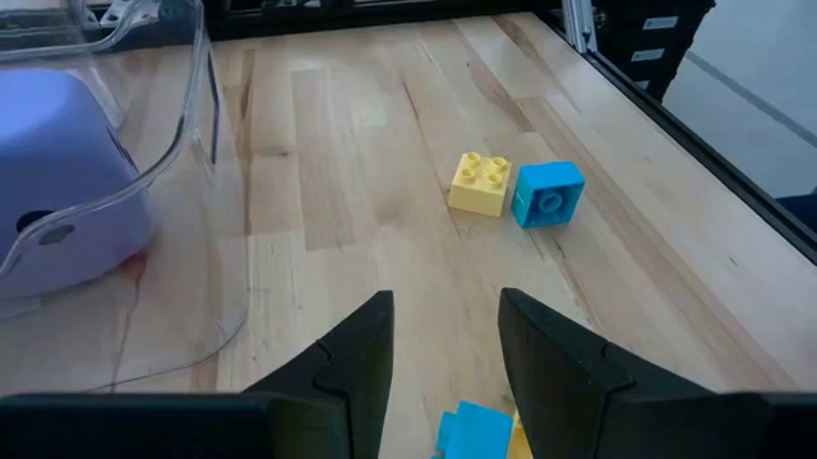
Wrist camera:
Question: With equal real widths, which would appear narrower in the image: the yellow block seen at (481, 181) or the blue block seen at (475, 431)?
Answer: The yellow block.

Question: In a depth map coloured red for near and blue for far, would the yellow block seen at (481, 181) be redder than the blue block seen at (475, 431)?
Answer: No.

